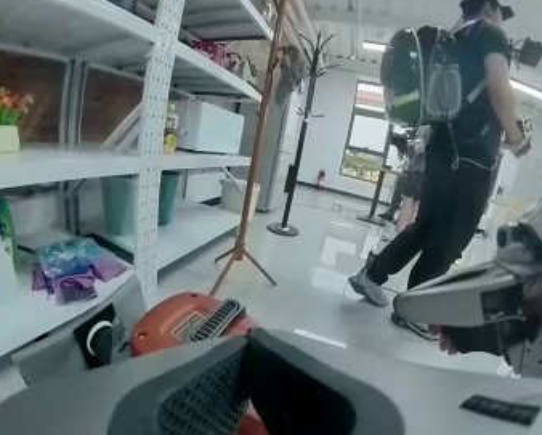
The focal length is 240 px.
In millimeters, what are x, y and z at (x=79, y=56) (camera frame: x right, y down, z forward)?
(-820, -719, 760)

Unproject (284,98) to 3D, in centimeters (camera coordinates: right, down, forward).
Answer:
(6.6, -52.3, 101.2)

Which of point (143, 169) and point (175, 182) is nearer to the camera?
point (143, 169)

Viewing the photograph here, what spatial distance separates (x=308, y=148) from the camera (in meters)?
4.82

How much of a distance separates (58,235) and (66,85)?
69.3 centimetres

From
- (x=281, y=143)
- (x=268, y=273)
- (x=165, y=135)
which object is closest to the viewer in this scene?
(x=165, y=135)

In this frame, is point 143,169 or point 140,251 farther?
point 140,251

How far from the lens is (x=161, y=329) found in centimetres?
30.3

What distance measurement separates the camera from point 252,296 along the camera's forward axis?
114.7 centimetres

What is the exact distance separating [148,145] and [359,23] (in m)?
3.54

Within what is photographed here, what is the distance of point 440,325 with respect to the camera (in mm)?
180

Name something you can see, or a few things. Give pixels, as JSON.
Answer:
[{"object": "vacuum", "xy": [186, 325]}]

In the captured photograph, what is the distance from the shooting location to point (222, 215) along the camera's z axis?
1662mm

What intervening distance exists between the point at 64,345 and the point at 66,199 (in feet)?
3.34

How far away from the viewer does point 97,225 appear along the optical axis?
1.08 meters

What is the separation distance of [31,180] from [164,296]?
2.433 ft

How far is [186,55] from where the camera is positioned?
75.9cm

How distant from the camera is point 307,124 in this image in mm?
1951
